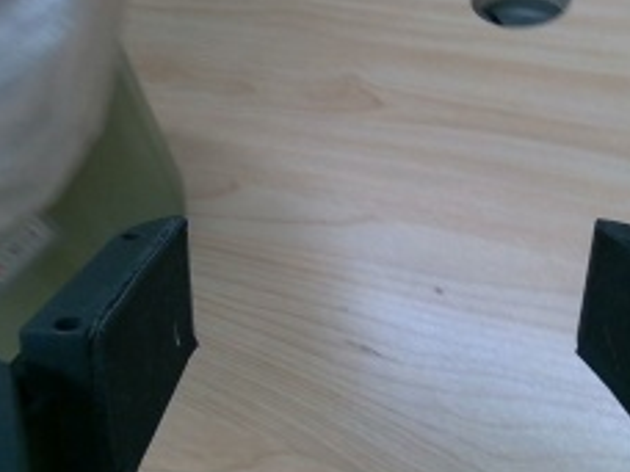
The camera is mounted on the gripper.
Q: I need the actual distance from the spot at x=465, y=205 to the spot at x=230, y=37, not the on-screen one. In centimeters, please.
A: About 17.1 cm.
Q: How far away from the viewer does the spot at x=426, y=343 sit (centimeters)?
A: Approximately 21.0 cm.
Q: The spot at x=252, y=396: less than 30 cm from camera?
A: yep
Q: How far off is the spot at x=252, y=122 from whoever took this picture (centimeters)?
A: Close to 28.8 cm.
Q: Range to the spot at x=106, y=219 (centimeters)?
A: Maybe 19.8 cm.
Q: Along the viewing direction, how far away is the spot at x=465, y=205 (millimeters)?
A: The camera is 237 mm from the spot at x=465, y=205.
